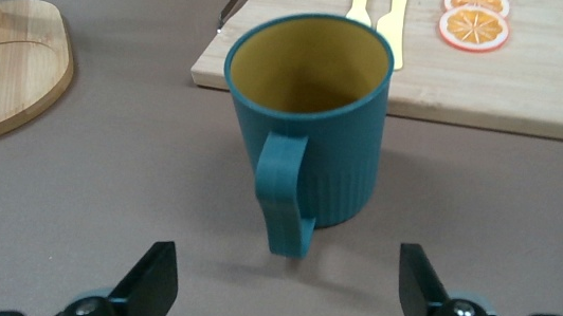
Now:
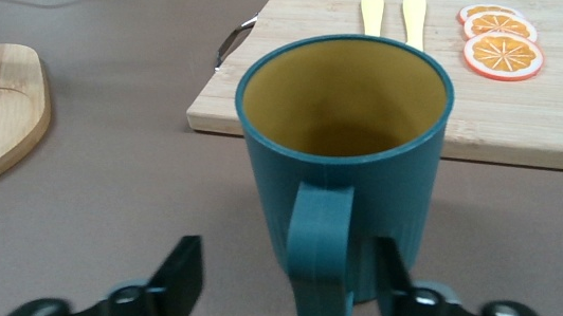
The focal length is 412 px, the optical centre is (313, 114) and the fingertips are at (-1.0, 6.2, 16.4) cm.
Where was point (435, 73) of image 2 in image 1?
[384, 51]
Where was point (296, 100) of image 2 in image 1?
[277, 66]
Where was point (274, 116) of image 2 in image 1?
[257, 79]
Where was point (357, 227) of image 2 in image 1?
[312, 167]
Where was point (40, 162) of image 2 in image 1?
[67, 107]
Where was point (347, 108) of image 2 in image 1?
[321, 73]
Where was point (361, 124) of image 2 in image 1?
[332, 86]
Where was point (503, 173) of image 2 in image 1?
[455, 133]
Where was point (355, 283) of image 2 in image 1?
[315, 210]
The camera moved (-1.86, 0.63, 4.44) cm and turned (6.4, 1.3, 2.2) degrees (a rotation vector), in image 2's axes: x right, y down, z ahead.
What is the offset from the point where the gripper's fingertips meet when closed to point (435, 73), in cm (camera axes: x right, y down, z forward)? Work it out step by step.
Match in image 1: (384, 51)
Lens distortion: small
With the camera's turn undone = (384, 51) rotated by (-6.4, -1.3, -2.2) degrees = (372, 95)
Disparity in x = 372 − 435 = -63 px
Pixels from centre = 372 − 313 = 59 px
Depth = (focal length × move right − pixels from centre × move ahead) / disparity = (412 × (-1.86) − 59 × 4.44) / (-63) = (-766.32 − 261.96) / (-63) = -1028.28 / (-63) = 16.3 cm
Right of the camera = (x − centre x) × depth / focal length = (435 − 313) × 16.3 / 412 = 4.8 cm
Down from the camera = (y − centre y) × depth / focal length = (73 − 114) × 16.3 / 412 = -1.6 cm
Offset = (right, down, depth) − fingertips = (4.8, -1.6, 16.3) − (-1.0, 6.2, 16.4) = (5.8, -7.8, -0.1) cm
Would closing now pinch that exact spot? no
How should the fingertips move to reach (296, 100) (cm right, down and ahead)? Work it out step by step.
Match in image 1: (277, 66)
Lens distortion: small
With the camera's turn undone = (277, 66) rotated by (-6.4, -1.3, -2.2) degrees = (267, 114)
Disparity in x = 267 − 296 = -29 px
Pixels from centre = 267 − 313 = -46 px
Depth = (focal length × move right − pixels from centre × move ahead) / disparity = (412 × (-1.86) − (-46) × 4.44) / (-29) = (-766.32 − (-204.24)) / (-29) = -562.08 / (-29) = 19.4 cm
Right of the camera = (x − centre x) × depth / focal length = (296 − 313) × 19.4 / 412 = -0.8 cm
Down from the camera = (y − centre y) × depth / focal length = (100 − 114) × 19.4 / 412 = -0.7 cm
Offset = (right, down, depth) − fingertips = (-0.8, -0.7, 19.4) − (-1.0, 6.2, 16.4) = (0.2, -6.9, 3.0) cm
Would closing now pinch that exact spot? no
